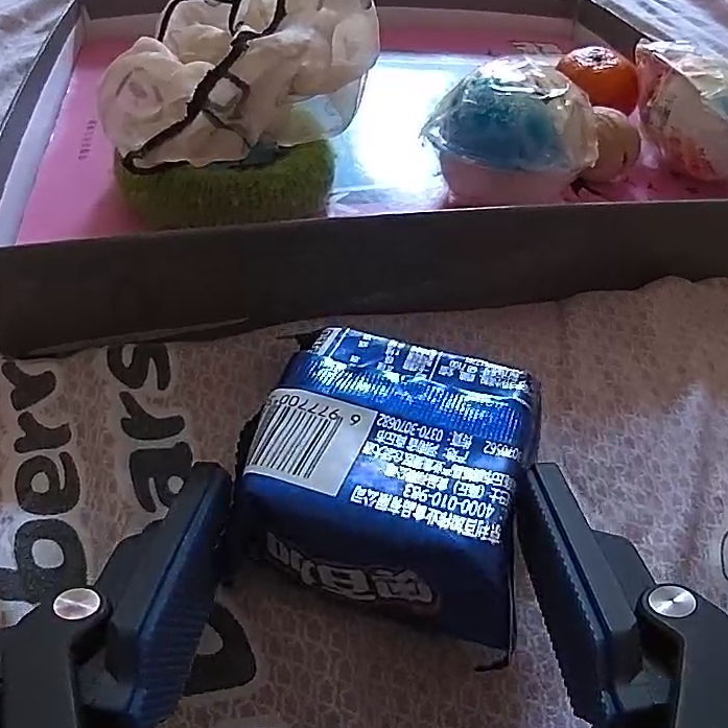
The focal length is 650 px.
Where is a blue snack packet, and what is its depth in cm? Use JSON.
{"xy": [393, 483], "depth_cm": 10.7}
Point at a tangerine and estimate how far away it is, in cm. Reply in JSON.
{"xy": [602, 77], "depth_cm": 26.1}
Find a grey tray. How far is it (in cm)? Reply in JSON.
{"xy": [142, 279], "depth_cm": 15.2}
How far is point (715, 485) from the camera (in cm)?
14.9
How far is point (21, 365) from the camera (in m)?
0.151
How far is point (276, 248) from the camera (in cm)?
15.7
